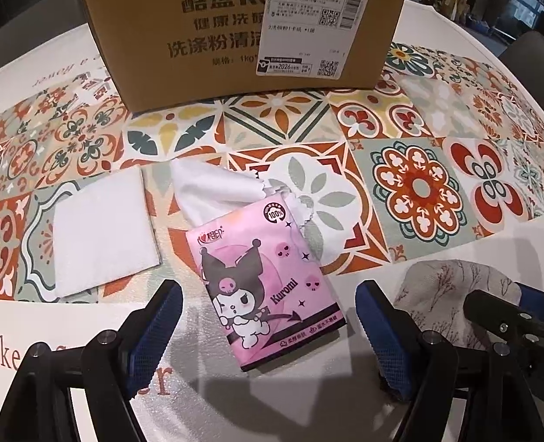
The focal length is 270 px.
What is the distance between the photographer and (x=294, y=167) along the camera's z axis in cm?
17.8

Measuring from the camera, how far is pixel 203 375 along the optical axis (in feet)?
0.393

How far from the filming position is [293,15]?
0.474 ft

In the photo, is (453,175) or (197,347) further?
(453,175)

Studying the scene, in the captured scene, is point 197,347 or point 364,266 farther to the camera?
point 364,266

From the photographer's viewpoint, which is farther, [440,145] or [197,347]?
[440,145]

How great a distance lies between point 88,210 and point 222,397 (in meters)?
0.147

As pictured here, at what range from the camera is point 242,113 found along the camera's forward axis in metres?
0.200

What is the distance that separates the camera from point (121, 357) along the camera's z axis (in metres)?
0.064

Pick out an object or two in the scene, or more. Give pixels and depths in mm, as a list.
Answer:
- white tissue [211,191]: 153 mm
- pink plastic tissue pack [266,287]: 113 mm
- tablecloth [416,187]: 174 mm
- white square napkin [104,231]: 150 mm
- corrugated cardboard box [237,21]: 144 mm

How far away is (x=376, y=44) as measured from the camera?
0.173 metres

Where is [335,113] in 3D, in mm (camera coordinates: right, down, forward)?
(52, -88, 204)

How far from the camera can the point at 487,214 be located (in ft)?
0.546

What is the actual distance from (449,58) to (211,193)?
40.6 cm

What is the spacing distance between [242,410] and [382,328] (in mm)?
85

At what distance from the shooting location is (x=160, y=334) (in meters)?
0.087

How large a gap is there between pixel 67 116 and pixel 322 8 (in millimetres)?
266

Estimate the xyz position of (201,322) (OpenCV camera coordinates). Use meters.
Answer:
(-0.037, 0.054, 0.133)
